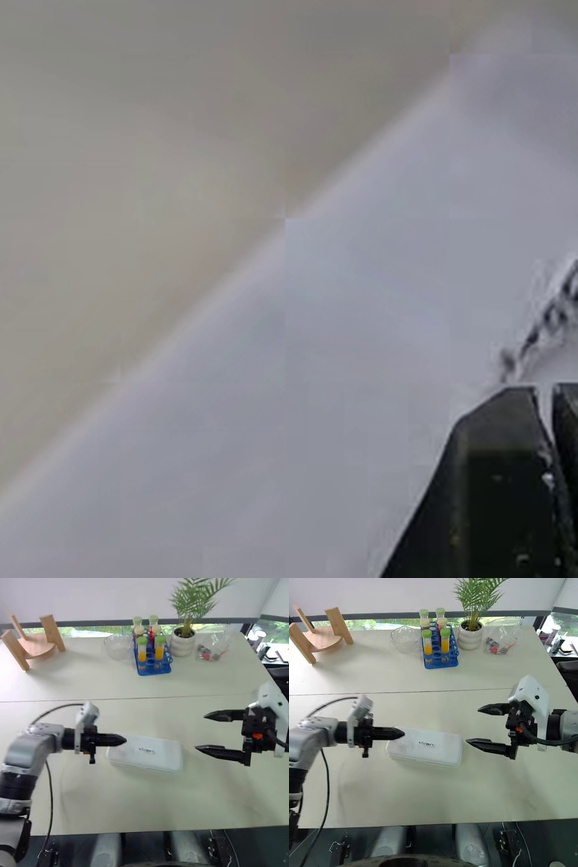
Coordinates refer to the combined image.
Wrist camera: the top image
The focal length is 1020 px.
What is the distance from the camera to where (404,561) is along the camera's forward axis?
6.8 centimetres

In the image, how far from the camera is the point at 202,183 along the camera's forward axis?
19.0 cm

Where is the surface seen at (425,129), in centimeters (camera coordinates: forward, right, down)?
(20.3, 2.7, -3.2)

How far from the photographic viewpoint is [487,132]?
0.209 metres

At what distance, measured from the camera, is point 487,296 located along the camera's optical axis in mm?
170

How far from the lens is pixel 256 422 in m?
0.141

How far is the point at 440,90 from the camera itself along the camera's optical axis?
214 millimetres

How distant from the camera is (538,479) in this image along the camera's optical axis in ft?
0.234

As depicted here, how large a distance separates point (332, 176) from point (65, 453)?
90 mm

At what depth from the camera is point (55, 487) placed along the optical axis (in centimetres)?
12.5

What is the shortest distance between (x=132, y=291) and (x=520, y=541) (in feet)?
0.363

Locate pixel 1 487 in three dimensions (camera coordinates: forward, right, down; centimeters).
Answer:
(13.7, -3.7, 2.6)

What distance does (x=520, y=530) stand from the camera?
2.63 inches

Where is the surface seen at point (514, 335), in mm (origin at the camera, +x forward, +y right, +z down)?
(163, 37, 8)
